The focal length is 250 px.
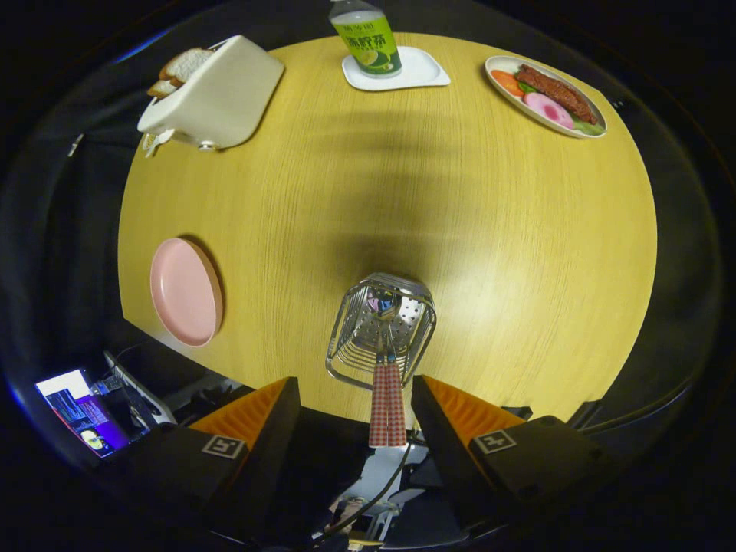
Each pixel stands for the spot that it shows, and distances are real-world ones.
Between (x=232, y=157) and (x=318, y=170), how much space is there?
17.5 cm

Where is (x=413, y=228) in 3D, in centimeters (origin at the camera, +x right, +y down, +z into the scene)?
(5.2, -6.2, 27.6)

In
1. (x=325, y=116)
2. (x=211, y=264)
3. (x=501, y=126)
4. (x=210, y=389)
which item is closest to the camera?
(x=501, y=126)

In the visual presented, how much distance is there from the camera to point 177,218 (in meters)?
0.373

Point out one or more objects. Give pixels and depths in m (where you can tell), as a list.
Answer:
- bottle (366, 37)
- pink plate (185, 291): 0.380 m
- yellow worktop (510, 245): 0.250 m
- white tray (422, 70)
- toaster (215, 96)
- wire cutlery holder (382, 332)

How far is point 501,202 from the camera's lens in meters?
0.245

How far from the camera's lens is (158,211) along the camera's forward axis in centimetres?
38.6

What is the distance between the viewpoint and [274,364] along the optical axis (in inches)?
13.75

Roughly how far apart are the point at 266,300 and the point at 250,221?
136 millimetres

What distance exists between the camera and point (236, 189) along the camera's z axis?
333mm

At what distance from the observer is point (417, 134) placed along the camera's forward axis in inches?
10.20

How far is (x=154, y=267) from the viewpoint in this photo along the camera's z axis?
36.3 cm

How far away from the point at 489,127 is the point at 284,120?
0.963 ft

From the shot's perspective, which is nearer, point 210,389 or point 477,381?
point 477,381

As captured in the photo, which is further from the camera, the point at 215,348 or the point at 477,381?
the point at 215,348

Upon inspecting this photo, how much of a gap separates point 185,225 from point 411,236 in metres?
0.399

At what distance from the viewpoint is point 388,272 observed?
289mm

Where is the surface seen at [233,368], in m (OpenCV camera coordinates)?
(-0.242, 0.190, 0.378)
